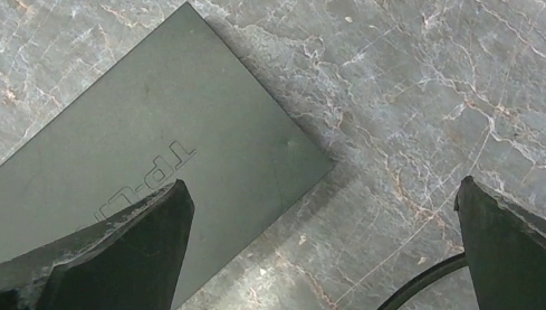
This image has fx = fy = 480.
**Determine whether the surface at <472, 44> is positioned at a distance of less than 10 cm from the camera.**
no

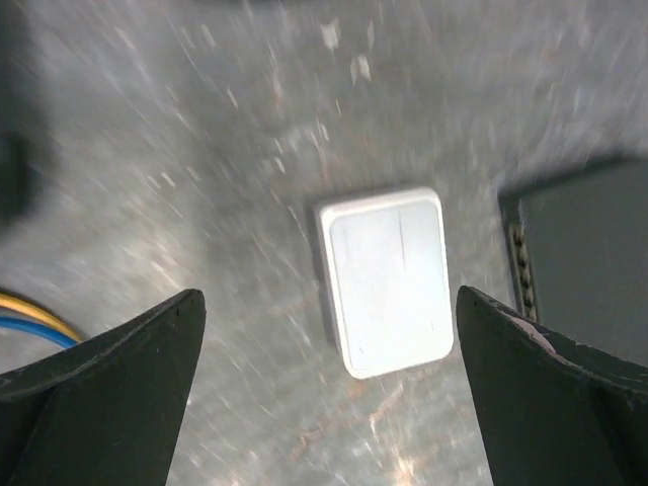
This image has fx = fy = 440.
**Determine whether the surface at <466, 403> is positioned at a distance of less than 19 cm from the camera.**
no

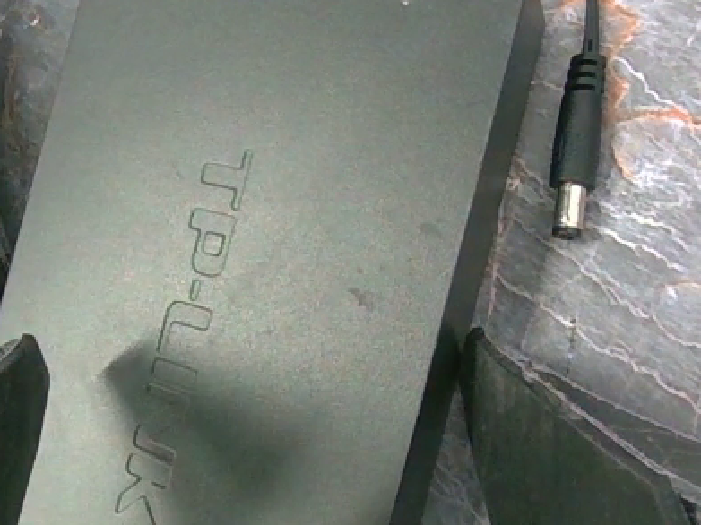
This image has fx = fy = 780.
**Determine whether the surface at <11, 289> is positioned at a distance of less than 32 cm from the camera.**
yes

